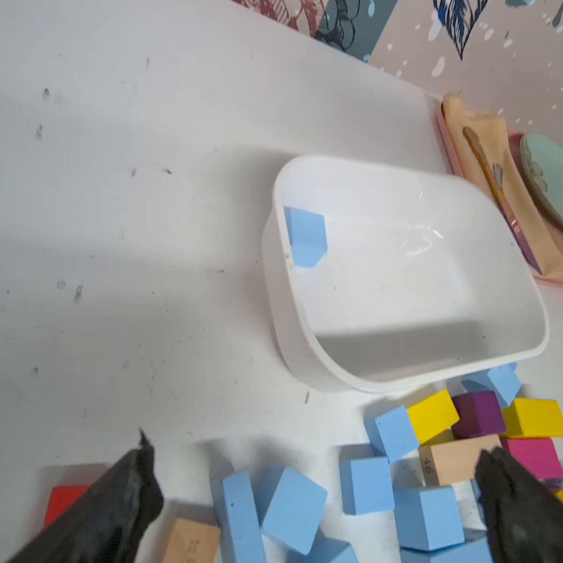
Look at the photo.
Teleop here, how wide is the blue cube at pixel column 367, row 486 so I can set the jaws (meters)? Just the number.
0.034

The white dish at pixel column 417, row 307 or the blue cube at pixel column 367, row 486: which one is farther away from the camera?
white dish

